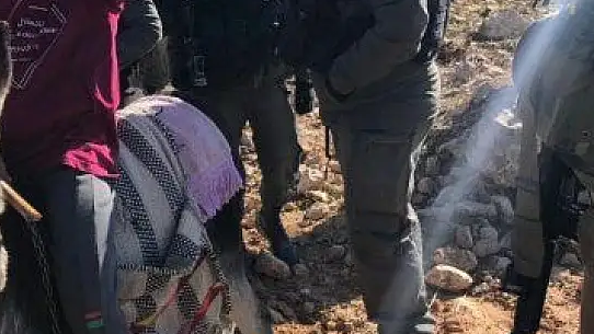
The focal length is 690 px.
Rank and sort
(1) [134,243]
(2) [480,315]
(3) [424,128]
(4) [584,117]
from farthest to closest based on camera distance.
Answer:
(2) [480,315], (3) [424,128], (1) [134,243], (4) [584,117]

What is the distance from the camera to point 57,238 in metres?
2.26

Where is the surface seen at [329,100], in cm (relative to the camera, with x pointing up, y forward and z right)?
(39, 396, 18)

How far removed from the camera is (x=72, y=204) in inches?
88.0

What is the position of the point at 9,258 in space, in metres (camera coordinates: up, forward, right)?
(-0.31, 2.26, -0.97)

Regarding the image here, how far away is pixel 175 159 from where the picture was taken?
3.02 metres

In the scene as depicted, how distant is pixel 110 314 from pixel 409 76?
215 centimetres

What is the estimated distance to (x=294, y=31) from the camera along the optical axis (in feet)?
13.4

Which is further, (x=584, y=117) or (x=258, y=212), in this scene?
(x=258, y=212)

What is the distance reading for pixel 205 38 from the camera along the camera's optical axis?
515 centimetres

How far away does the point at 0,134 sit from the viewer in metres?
2.35

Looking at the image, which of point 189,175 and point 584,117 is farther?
point 189,175

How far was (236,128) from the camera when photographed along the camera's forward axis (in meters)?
5.41

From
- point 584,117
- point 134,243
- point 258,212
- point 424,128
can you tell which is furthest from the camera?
point 258,212

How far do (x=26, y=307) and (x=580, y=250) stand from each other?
1916 mm

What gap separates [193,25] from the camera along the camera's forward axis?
522cm

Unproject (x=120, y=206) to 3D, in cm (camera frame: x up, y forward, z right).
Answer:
(-15, 266, -69)

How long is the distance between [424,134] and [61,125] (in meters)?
2.22

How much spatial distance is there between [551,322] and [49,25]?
3.68 metres

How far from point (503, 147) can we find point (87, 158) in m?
4.62

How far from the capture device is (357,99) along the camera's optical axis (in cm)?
380

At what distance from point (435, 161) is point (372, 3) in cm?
321
